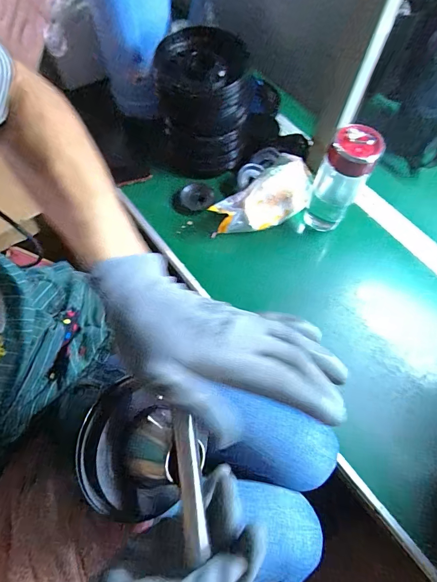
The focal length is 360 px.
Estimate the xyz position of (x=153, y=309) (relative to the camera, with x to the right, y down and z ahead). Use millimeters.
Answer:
(-45, 13, 248)

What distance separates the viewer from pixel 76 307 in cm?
43.8

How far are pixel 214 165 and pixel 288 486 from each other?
1.687ft

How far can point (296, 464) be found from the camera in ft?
1.251

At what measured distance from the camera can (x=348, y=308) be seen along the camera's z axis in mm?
571

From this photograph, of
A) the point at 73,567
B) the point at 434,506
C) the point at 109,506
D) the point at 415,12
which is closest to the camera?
the point at 109,506

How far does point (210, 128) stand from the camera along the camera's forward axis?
59.6cm

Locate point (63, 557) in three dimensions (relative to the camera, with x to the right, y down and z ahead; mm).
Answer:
(-141, 243, 325)

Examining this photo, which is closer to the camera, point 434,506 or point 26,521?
point 26,521

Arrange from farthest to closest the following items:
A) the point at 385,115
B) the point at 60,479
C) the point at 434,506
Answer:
the point at 385,115 > the point at 434,506 > the point at 60,479

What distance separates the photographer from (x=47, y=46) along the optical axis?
62.7cm

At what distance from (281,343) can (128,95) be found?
612mm

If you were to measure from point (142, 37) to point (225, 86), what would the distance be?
18.3 centimetres

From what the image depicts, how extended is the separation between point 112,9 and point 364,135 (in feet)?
1.433

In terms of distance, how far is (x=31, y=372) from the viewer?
38.3 cm

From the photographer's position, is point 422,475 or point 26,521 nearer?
point 26,521

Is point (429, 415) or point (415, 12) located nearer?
point (429, 415)

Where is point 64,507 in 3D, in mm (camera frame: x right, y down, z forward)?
(-149, 209, 346)

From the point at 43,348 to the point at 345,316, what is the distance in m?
0.432

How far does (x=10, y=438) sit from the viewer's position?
0.371 metres

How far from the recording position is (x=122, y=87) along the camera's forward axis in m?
0.659

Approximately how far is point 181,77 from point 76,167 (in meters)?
0.384

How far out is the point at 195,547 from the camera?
0.862 ft
